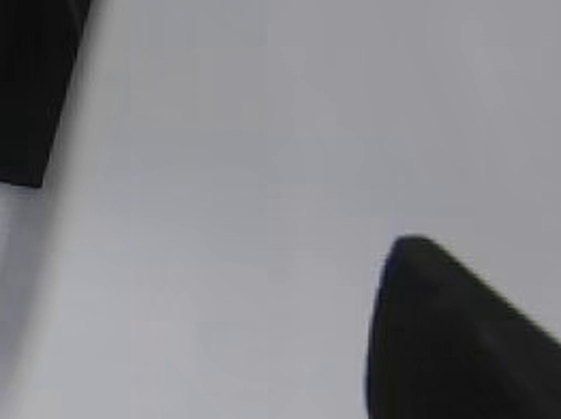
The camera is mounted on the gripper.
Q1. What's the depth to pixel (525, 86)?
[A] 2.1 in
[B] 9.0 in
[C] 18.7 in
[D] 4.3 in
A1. [C]

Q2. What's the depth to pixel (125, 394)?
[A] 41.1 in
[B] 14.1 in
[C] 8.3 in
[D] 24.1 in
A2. [B]

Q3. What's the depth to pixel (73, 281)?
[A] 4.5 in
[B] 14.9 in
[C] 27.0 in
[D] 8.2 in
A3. [B]

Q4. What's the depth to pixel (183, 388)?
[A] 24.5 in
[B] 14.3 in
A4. [B]

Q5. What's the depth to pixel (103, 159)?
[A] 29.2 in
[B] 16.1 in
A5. [B]

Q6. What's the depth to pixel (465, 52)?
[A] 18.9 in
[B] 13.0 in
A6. [A]

